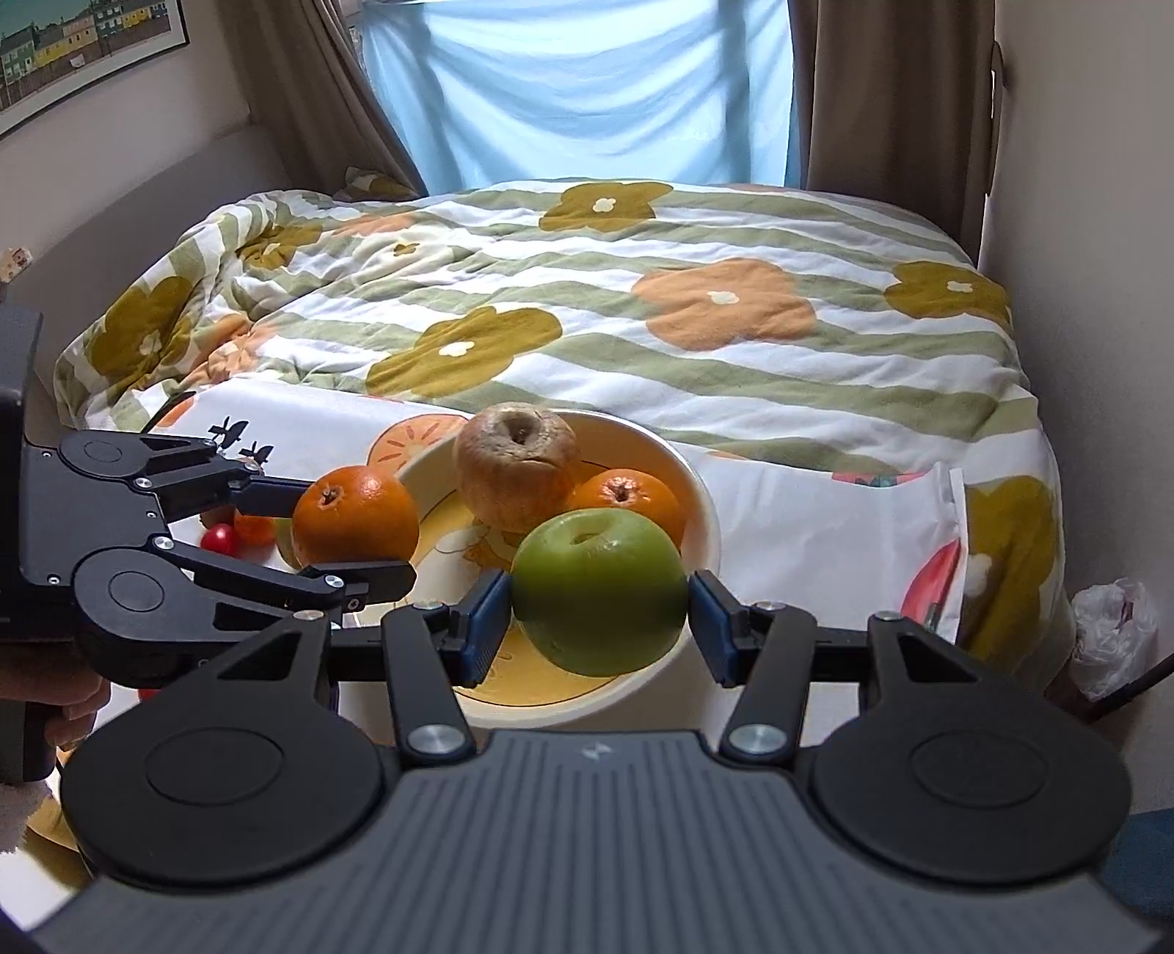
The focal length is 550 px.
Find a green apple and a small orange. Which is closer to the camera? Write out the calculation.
Green apple: at (596, 588), depth ≈ 12.6 cm
Small orange: at (637, 492), depth ≈ 26.1 cm
Comparison: 12.6 < 26.1
Closer to the camera: green apple
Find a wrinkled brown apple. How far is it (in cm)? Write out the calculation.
Position in the image: (515, 452)
Opposite edges: (516, 402), (516, 533)
Span in pixels = 533 - 402 = 131 px
Actual span ≈ 7.1 cm
Distance = focal length * actual span / span in pixels = 550 * 7.1 / 131 = 29.8 cm
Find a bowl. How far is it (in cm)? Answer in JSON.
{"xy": [527, 690], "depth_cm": 24.3}
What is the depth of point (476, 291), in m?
0.961
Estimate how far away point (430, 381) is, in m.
0.743
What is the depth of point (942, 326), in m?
0.666
